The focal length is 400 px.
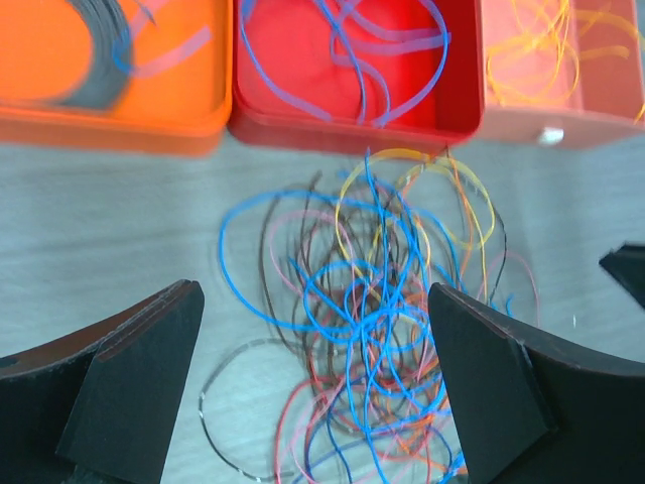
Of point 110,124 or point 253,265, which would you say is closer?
point 110,124

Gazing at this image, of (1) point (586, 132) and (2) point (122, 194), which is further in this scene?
(1) point (586, 132)

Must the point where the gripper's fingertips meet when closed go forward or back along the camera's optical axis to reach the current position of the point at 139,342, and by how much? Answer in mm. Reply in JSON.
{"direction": "back", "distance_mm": 53}

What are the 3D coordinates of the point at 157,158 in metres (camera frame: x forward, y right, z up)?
(0.271, -0.114, 0.059)

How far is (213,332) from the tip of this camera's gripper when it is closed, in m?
0.15

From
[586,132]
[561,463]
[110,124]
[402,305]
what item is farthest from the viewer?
[586,132]

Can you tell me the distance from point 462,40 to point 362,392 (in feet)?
0.96

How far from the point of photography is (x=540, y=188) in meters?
0.39

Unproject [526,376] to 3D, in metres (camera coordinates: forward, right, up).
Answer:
(0.079, 0.041, -0.027)

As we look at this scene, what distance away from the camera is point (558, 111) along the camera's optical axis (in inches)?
12.05

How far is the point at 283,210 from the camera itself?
0.30 metres

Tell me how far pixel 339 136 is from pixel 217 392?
196 mm

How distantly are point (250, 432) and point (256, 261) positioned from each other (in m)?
0.12

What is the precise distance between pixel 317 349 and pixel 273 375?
37mm

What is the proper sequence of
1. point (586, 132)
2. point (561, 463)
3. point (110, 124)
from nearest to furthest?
point (561, 463) → point (110, 124) → point (586, 132)

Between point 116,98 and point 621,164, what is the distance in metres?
0.50

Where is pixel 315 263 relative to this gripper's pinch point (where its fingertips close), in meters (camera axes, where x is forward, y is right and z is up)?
(0.153, -0.002, 0.003)

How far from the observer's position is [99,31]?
0.848ft

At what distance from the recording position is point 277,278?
292 mm

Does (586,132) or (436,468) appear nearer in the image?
(436,468)

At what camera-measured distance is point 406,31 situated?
34.6cm

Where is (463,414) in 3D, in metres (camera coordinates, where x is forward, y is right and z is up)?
(0.113, 0.040, -0.049)

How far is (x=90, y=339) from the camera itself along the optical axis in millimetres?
88

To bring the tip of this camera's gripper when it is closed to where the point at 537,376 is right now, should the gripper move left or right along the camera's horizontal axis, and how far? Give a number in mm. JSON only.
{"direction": "right", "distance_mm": 44}

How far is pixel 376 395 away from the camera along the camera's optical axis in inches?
12.10

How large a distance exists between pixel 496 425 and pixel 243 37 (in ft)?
0.98

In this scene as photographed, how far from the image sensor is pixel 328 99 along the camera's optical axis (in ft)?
1.03
